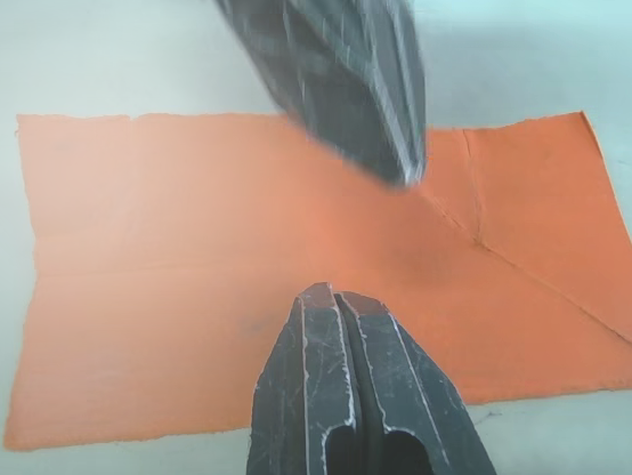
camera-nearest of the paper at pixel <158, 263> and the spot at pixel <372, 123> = spot at pixel <372, 123>
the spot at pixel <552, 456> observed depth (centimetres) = 10
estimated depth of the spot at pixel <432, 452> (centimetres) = 5
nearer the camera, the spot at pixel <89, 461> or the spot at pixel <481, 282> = spot at pixel <89, 461>
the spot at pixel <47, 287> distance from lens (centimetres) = 11
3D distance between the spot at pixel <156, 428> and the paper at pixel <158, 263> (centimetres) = 4
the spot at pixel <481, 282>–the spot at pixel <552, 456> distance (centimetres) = 4
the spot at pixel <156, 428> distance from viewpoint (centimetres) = 9
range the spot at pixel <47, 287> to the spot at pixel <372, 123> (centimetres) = 9
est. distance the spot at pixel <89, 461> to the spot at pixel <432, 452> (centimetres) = 8
